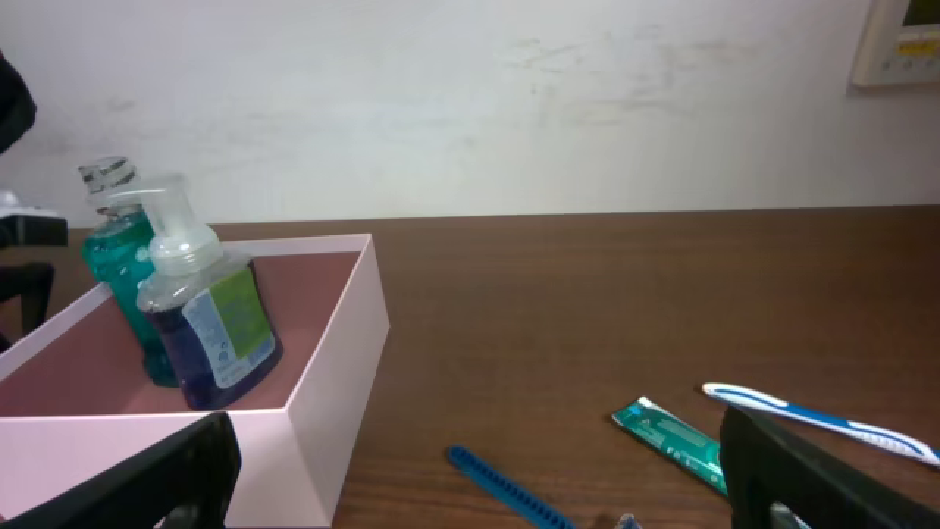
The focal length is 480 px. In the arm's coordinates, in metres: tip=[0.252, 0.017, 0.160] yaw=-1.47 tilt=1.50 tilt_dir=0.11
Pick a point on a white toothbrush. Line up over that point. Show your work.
White toothbrush: pixel (823, 420)
Going straight down, the gripper lands: below the image
Error right in the image ≈ 0.208 m
Error up in the image ≈ 0.144 m
Image right, in the arm's axes = (cos(yaw), sin(yaw)) = (cos(-1.47), sin(-1.47)) = (0.101, -0.995)
Image up, in the arm's axes = (-sin(yaw), cos(yaw)) = (0.995, 0.101)
Move = error right · image right + error up · image up = 0.208 · (0.101, -0.995) + 0.144 · (0.995, 0.101) = (0.164, -0.192) m
Target = tip + move = (0.252, 0.017) + (0.164, -0.192) = (0.416, -0.175) m
Distance to move = √(0.164² + (-0.192)²) = 0.253 m
Lined up before the move (within 0.02 m)? 0.253 ≥ 0.02, so no
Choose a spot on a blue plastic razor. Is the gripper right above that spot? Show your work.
Blue plastic razor: pixel (505, 497)
Going straight down, the gripper lands: below the image
Error right in the image ≈ 0.010 m
Error up in the image ≈ 0.105 m
Image right, in the arm's axes = (cos(yaw), sin(yaw)) = (cos(-1.47), sin(-1.47)) = (0.101, -0.995)
Image up, in the arm's axes = (-sin(yaw), cos(yaw)) = (0.995, 0.101)
Move = error right · image right + error up · image up = 0.010 · (0.101, -0.995) + 0.105 · (0.995, 0.101) = (0.105, 0.001) m
Target = tip + move = (0.252, 0.017) + (0.105, 0.001) = (0.357, 0.018) m
Distance to move = √(0.105² + 0.001²) = 0.105 m
Lined up (within 0.02 m)? 0.105 ≥ 0.02, so no
